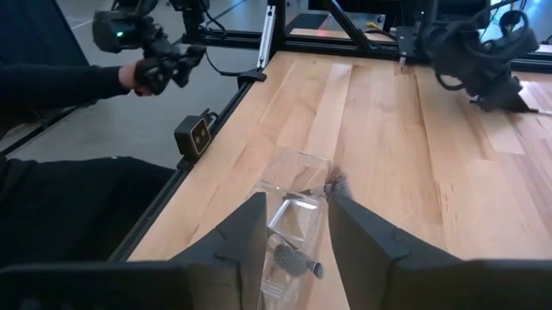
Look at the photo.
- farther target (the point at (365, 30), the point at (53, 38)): The point at (53, 38).
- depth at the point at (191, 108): 209 cm.
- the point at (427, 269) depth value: 5 cm.
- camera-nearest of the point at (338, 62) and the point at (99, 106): The point at (338, 62).
